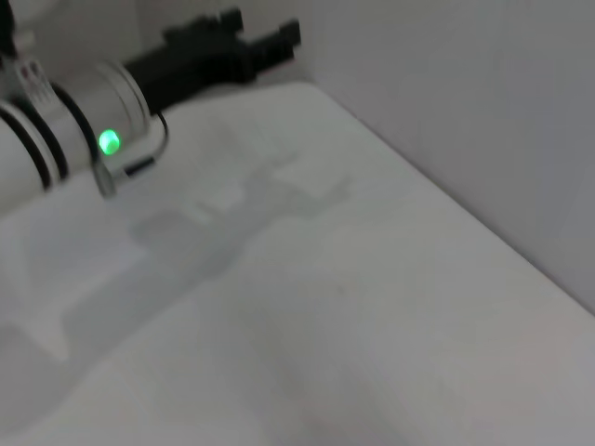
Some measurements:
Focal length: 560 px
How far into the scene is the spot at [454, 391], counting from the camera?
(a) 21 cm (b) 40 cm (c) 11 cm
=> b
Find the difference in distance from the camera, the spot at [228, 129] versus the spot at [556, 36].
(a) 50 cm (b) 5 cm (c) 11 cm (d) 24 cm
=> d
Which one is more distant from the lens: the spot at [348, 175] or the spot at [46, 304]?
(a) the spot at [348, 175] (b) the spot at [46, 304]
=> a
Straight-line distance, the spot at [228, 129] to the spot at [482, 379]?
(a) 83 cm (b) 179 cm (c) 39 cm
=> c
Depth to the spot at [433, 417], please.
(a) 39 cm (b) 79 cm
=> a
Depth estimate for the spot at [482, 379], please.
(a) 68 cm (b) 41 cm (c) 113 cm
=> b
